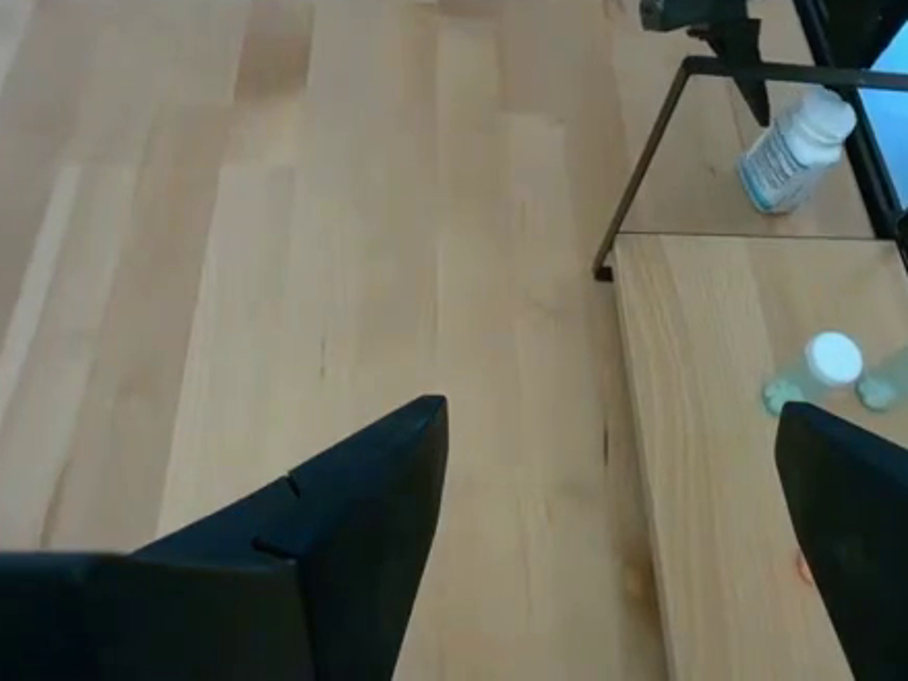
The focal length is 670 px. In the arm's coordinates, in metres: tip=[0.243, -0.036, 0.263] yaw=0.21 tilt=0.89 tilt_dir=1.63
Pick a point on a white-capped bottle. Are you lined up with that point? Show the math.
White-capped bottle: pixel (826, 371)
Spot straight below the gripper: (482, 617)
Gap right in the picture ≈ 0.151 m
Gap up in the picture ≈ 0.099 m
Picture right, in the arm's axes = (cos(yaw), sin(yaw)) = (cos(0.21), sin(0.21)) = (0.978, 0.208)
Picture up, in the arm's axes = (-sin(yaw), cos(yaw)) = (-0.208, 0.978)
Move = gap right · picture right + gap up · picture up = 0.151 · (0.978, 0.208) + 0.099 · (-0.208, 0.978) = (0.127, 0.128) m
Target = tip + move = (0.243, -0.036) + (0.127, 0.128) = (0.370, 0.092) m
Length of the move = √(0.127² + 0.128²) = 0.180 m
Lined up (within 0.02 m)? 0.180 ≥ 0.02, so no
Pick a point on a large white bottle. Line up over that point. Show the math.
Large white bottle: pixel (793, 152)
Spot straight below the gripper: (482, 617)
Gap right in the picture ≈ 0.188 m
Gap up in the picture ≈ 0.282 m
Picture right, in the arm's axes = (cos(yaw), sin(yaw)) = (cos(0.21), sin(0.21)) = (0.978, 0.208)
Picture up, in the arm's axes = (-sin(yaw), cos(yaw)) = (-0.208, 0.978)
Move = gap right · picture right + gap up · picture up = 0.188 · (0.978, 0.208) + 0.282 · (-0.208, 0.978) = (0.125, 0.315) m
Target = tip + move = (0.243, -0.036) + (0.125, 0.315) = (0.368, 0.279) m
Length of the move = √(0.125² + 0.315²) = 0.339 m
Lined up already (within 0.02 m)? 0.339 ≥ 0.02, so no
